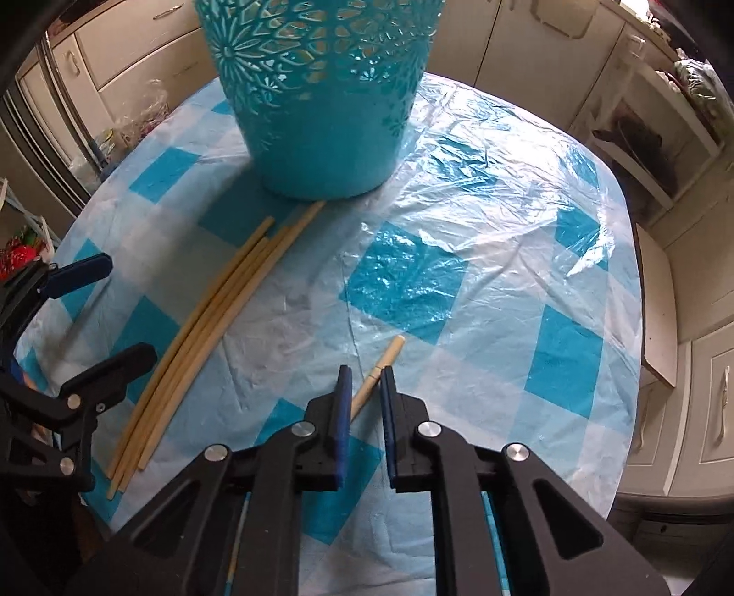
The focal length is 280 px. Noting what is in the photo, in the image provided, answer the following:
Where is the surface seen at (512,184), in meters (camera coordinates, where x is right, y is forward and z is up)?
(0.118, 0.192, 0.100)

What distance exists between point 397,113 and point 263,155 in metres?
0.079

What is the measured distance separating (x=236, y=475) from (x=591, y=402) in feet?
0.637

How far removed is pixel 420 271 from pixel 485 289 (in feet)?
0.134

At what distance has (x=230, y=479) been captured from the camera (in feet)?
0.192

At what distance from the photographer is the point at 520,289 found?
0.159 meters

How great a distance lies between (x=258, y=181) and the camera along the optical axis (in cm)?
17.6

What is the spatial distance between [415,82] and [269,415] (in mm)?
189

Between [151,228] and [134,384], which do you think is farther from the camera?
[151,228]

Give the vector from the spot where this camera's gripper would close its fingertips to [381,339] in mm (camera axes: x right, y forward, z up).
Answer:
(6, 15, 20)

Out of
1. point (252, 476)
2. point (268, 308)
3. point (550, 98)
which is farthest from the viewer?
point (550, 98)

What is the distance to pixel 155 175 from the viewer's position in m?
0.176

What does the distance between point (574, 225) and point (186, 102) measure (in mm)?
425

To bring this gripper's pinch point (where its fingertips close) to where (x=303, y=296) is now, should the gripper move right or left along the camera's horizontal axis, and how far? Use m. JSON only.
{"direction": "left", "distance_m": 0.035}

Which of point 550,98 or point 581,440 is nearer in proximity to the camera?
point 581,440

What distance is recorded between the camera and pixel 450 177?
188mm

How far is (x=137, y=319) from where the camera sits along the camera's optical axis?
0.136 m

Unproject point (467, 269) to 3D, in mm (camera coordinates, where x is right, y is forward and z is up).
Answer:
(60, 162, 23)

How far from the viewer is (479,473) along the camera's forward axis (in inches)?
2.44

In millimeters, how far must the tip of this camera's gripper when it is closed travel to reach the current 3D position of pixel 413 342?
33

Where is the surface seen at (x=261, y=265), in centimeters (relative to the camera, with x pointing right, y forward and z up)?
(-6.0, 15.2, 2.4)

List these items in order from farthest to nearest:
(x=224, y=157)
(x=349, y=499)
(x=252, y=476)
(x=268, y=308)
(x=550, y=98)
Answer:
(x=550, y=98) → (x=224, y=157) → (x=268, y=308) → (x=349, y=499) → (x=252, y=476)

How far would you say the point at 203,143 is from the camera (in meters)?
0.190

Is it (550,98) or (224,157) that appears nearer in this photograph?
(224,157)

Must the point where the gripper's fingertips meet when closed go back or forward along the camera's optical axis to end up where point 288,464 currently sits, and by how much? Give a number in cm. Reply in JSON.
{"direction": "back", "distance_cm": 6.7}

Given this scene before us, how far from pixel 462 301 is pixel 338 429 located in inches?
4.15

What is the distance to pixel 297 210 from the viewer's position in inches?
6.63
